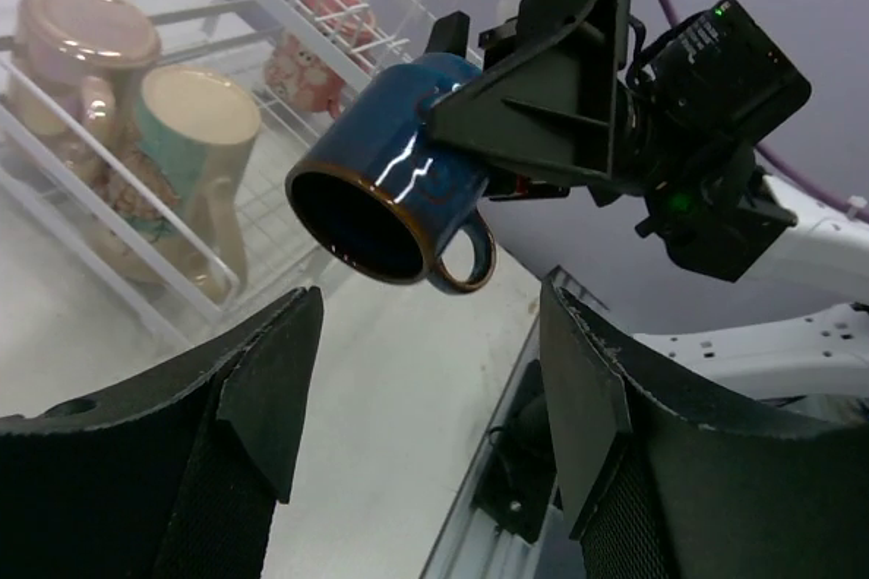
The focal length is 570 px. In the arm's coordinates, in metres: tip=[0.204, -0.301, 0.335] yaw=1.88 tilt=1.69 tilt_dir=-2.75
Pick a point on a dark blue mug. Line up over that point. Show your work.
Dark blue mug: at (382, 195)
Going straight down, the gripper lands: below the image
Error right in the image ≈ -0.015 m
Error up in the image ≈ 0.051 m
Image right, in the arm's axes = (cos(yaw), sin(yaw)) = (cos(1.88), sin(1.88)) = (-0.304, 0.953)
Image up, in the arm's axes = (-sin(yaw), cos(yaw)) = (-0.953, -0.304)
Move = error right * image right + error up * image up = -0.015 * (-0.304, 0.953) + 0.051 * (-0.953, -0.304) = (-0.044, -0.030) m
Target = tip + move = (0.204, -0.301) + (-0.044, -0.030) = (0.160, -0.331) m
Length of the move = sqrt((-0.044)^2 + (-0.030)^2) = 0.053 m
Lined up to begin with (within 0.02 m)? 0.053 >= 0.02, so no
